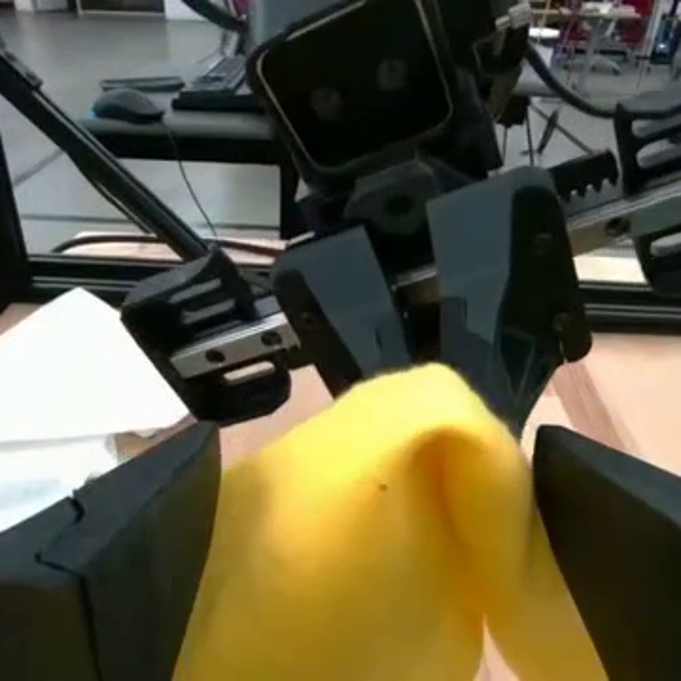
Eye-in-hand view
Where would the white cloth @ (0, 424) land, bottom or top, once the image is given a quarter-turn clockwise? top
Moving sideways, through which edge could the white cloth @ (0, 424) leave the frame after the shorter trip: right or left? left
